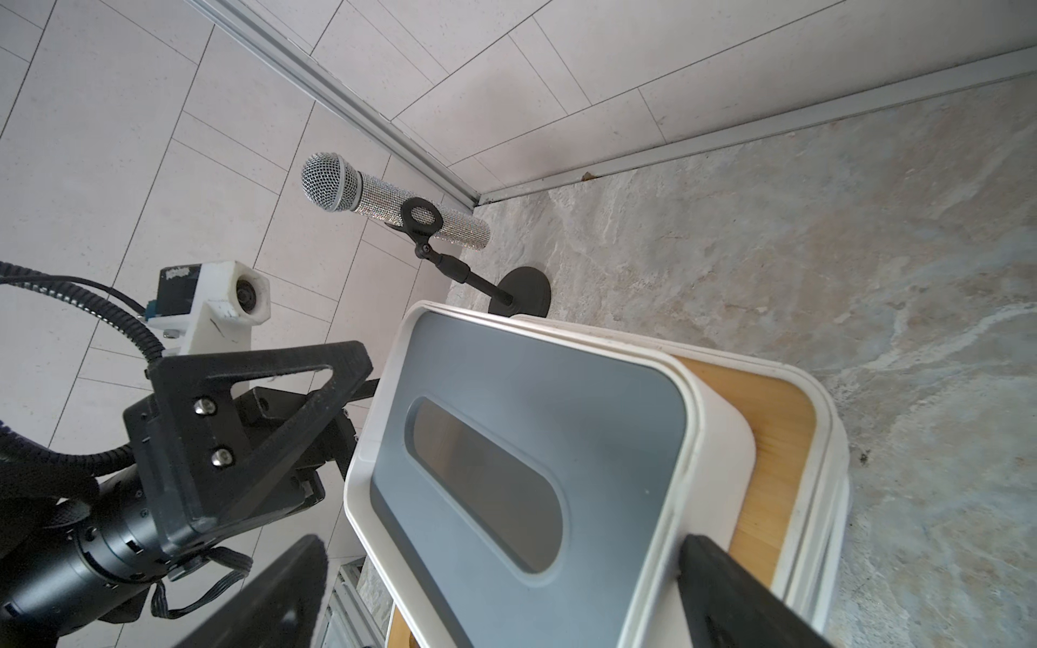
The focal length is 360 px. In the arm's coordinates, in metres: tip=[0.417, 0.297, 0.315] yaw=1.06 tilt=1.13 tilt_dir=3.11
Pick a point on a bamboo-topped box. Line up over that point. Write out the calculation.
Bamboo-topped box: pixel (778, 449)
Where the gripper would land: (582, 549)
Gap right in the picture ≈ 0.054 m
Gap up in the picture ≈ 0.030 m
Picture right, in the arm's axes = (cos(yaw), sin(yaw)) = (cos(1.06), sin(1.06)) = (0.489, 0.872)
Picture up, in the arm's axes = (-sin(yaw), cos(yaw)) = (-0.872, 0.489)
Move = gap right × picture right + gap up × picture up = 0.054 × (0.489, 0.872) + 0.030 × (-0.872, 0.489) = (0.000, 0.062) m
Target = tip + move = (0.417, 0.297) + (0.000, 0.062) = (0.417, 0.359) m
Length of the move = √(0.000² + 0.062²) = 0.062 m
Lined up to begin with (within 0.02 m)? 0.062 ≥ 0.02, so no
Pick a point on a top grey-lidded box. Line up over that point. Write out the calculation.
Top grey-lidded box: pixel (533, 404)
Where the gripper would land: (582, 549)
Gap right in the picture ≈ -0.014 m
Gap up in the picture ≈ 0.048 m
Picture right, in the arm's axes = (cos(yaw), sin(yaw)) = (cos(1.06), sin(1.06)) = (0.489, 0.872)
Picture up, in the arm's axes = (-sin(yaw), cos(yaw)) = (-0.872, 0.489)
Move = gap right × picture right + gap up × picture up = -0.014 × (0.489, 0.872) + 0.048 × (-0.872, 0.489) = (-0.049, 0.011) m
Target = tip + move = (0.417, 0.297) + (-0.049, 0.011) = (0.368, 0.308) m
Length of the move = √((-0.049)² + 0.011²) = 0.050 m
Lined up to begin with (within 0.02 m)? 0.050 ≥ 0.02, so no
